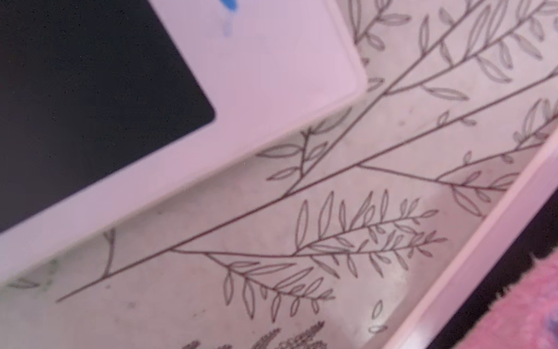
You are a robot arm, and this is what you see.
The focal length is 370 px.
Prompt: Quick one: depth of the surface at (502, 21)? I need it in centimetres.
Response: 6.5 cm.

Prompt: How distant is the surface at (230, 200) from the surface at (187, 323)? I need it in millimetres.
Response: 30 mm.

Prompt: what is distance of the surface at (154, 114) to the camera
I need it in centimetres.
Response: 7.3 cm.

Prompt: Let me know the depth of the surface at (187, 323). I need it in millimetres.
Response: 89 mm.

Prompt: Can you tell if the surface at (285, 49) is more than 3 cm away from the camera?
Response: Yes.

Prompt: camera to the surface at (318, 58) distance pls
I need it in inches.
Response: 2.7 in.

